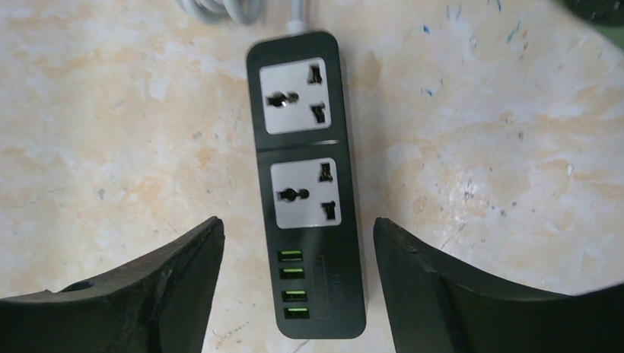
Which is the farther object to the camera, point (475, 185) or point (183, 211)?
point (183, 211)

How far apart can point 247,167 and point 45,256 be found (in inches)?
6.88

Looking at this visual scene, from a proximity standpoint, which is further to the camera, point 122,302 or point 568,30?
point 568,30

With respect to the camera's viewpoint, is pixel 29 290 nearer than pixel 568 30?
No

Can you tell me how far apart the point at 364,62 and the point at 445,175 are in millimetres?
79

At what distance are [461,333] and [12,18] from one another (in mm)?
326

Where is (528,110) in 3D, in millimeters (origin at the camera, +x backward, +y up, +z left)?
(-174, 35, -115)

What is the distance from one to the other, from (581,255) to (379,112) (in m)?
0.133

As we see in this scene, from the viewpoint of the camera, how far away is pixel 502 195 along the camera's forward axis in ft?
0.590

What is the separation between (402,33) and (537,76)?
74 millimetres

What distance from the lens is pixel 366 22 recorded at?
186 mm

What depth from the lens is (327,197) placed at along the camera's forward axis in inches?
6.57

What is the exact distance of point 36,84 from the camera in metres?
0.231

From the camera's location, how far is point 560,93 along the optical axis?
0.560ft

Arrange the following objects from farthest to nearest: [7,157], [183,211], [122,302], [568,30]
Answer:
[7,157] > [183,211] > [568,30] > [122,302]

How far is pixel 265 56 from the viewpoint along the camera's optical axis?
167 mm

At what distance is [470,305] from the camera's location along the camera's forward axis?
0.065m

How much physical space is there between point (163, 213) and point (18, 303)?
0.189 m

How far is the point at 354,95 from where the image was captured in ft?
0.624

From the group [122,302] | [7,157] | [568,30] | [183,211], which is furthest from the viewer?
[7,157]

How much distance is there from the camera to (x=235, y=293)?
214 millimetres

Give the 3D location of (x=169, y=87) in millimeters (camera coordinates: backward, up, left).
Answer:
(-212, 57, 93)

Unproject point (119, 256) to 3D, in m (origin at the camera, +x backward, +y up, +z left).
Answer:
(-0.229, -0.057, 0.136)
